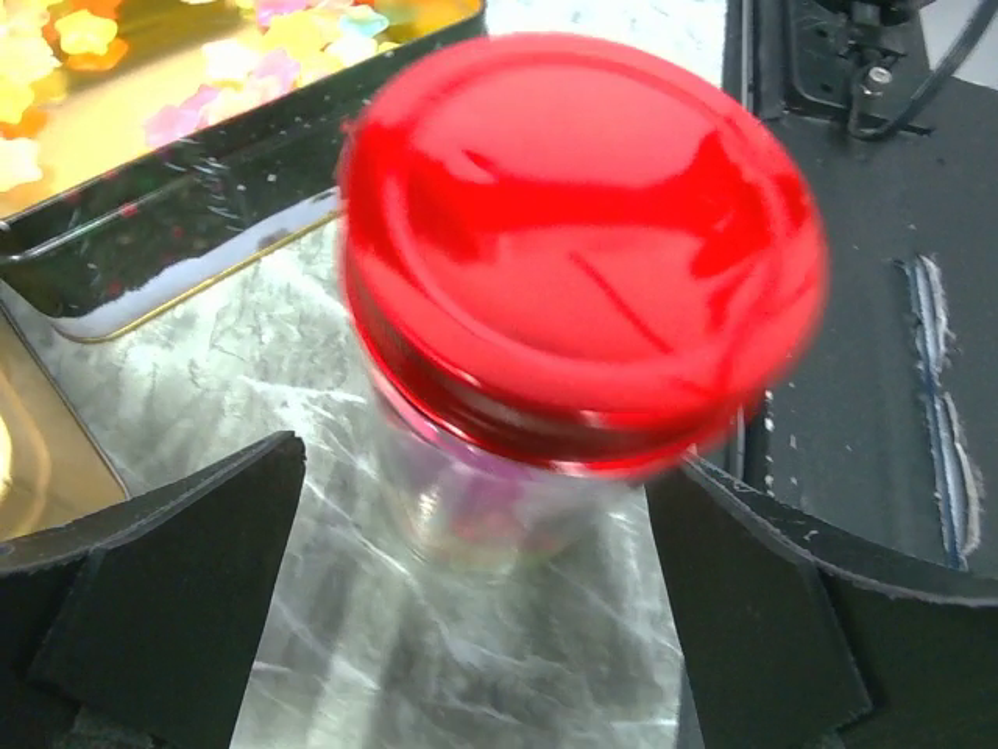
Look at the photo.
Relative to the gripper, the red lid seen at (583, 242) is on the right.
